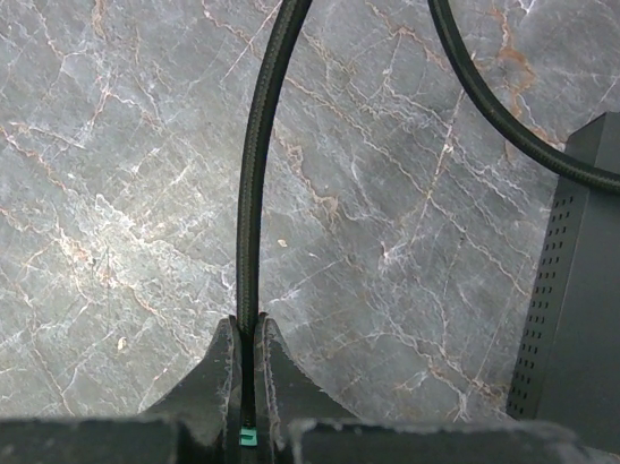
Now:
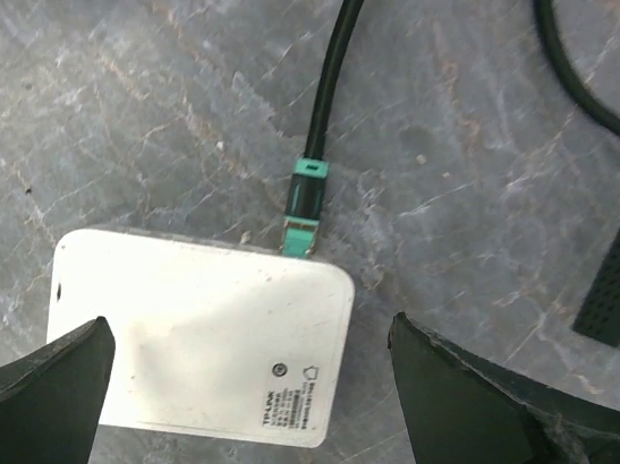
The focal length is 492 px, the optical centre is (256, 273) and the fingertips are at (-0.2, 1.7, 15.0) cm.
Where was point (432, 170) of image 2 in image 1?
[296, 252]
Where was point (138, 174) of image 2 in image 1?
[25, 296]
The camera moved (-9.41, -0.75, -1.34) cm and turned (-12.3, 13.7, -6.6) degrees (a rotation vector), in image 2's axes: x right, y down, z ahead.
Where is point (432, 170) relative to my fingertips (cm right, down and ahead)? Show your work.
Same point in image 1: (296, 252)
Lens distortion: small
Without the rotation = (296, 252) rotated by (12.3, -13.7, 6.6) degrees = (185, 141)
Parallax in x = 185 − 432 = -247 px
Pixels from centre = 185 − 256 = -71 px
Depth = (focal length × move right − pixels from centre × move ahead) ÷ parallax = (492 × (-9.41) − (-71) × (-1.34)) ÷ (-247) = (-4629.72 − 95.14) ÷ (-247) = -4724.86 ÷ (-247) = 19.1 cm
Right of the camera = (x − centre x) × depth ÷ focal length = (432 − 256) × 19.1 ÷ 492 = 6.8 cm
Down from the camera = (y − centre y) × depth ÷ focal length = (170 − 273) × 19.1 ÷ 492 = -4.0 cm
From the fingertips = (right, down, depth) − fingertips = (6.8, -4.0, 19.1) − (-0.2, 1.7, 15.0) = (7.0, -5.7, 4.1) cm
Between the fingers? no
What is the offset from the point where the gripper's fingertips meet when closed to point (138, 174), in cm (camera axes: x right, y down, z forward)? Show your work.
Same point in image 1: (25, 296)
Lens distortion: small
Without the rotation = (25, 296) rotated by (12.3, -13.7, 6.6) degrees = (-142, 145)
Parallax in x = -142 − 138 = -280 px
Pixels from centre = -142 − 256 = -398 px
Depth = (focal length × move right − pixels from centre × move ahead) ÷ parallax = (492 × (-9.41) − (-398) × (-1.34)) ÷ (-280) = (-4629.72 − 533.32) ÷ (-280) = -5163.04 ÷ (-280) = 18.4 cm
Right of the camera = (x − centre x) × depth ÷ focal length = (138 − 256) × 18.4 ÷ 492 = -4.4 cm
Down from the camera = (y − centre y) × depth ÷ focal length = (174 − 273) × 18.4 ÷ 492 = -3.7 cm
From the fingertips = (right, down, depth) − fingertips = (-4.4, -3.7, 18.4) − (-0.2, 1.7, 15.0) = (-4.2, -5.4, 3.4) cm
Between the fingers? no
